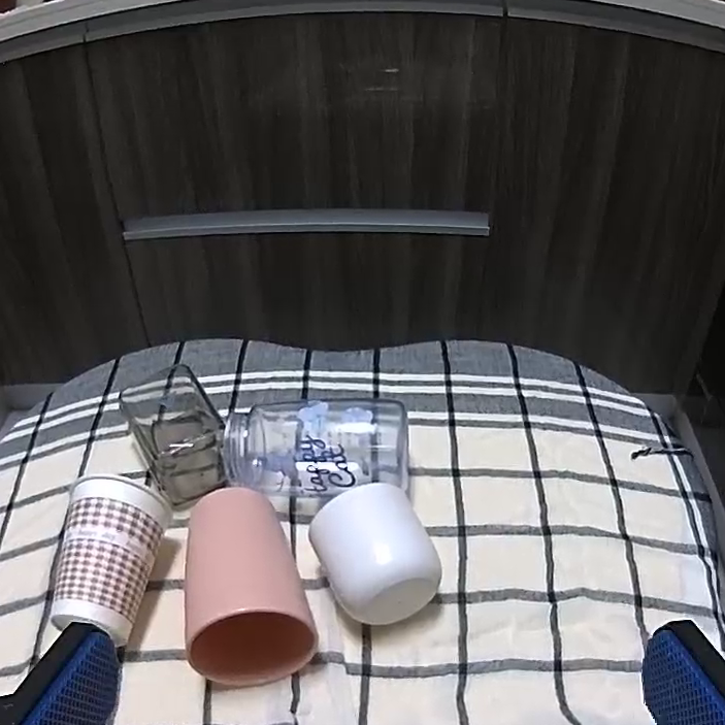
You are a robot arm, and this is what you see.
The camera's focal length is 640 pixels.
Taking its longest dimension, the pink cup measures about 12.0 centimetres.
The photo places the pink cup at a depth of 31.9 centimetres.
